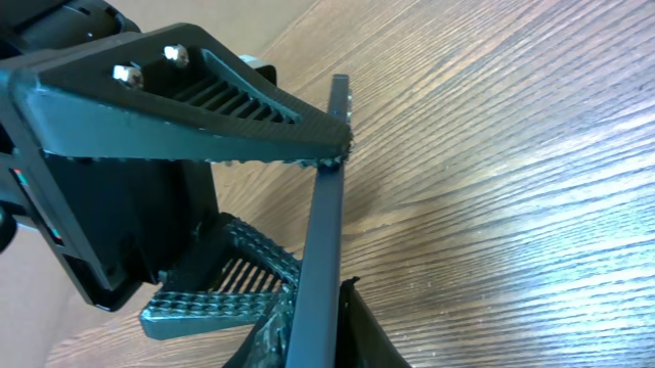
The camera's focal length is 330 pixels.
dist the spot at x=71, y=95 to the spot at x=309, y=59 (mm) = 399
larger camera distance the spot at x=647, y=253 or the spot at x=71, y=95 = spot at x=647, y=253
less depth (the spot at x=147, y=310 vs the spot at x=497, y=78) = spot at x=147, y=310
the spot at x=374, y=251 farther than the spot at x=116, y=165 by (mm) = 158
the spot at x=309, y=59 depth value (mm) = 445
